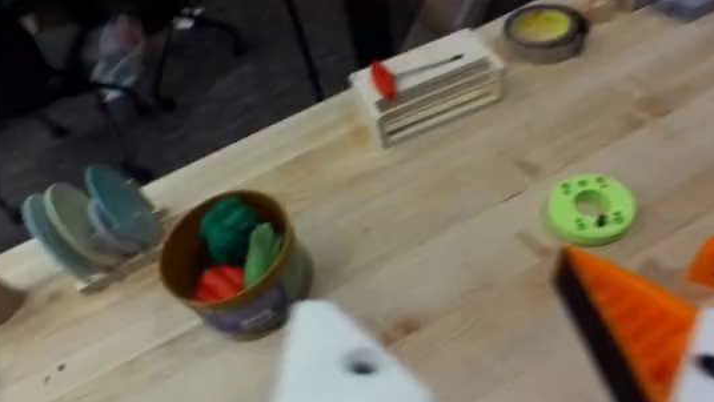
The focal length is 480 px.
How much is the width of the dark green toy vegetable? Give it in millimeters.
55 mm

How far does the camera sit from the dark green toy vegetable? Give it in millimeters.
495 mm

